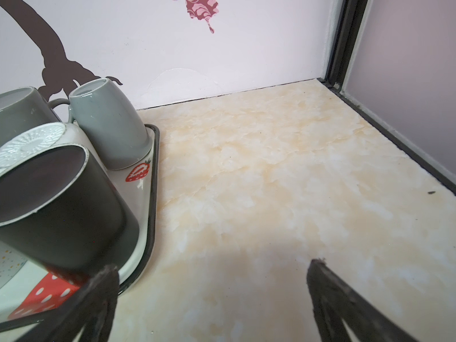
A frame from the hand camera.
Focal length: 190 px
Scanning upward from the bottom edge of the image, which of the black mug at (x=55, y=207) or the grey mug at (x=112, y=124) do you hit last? the grey mug
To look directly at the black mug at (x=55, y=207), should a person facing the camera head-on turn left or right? right
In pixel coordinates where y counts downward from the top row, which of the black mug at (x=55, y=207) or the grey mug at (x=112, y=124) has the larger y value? the black mug
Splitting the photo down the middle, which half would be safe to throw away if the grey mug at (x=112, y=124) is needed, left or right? right
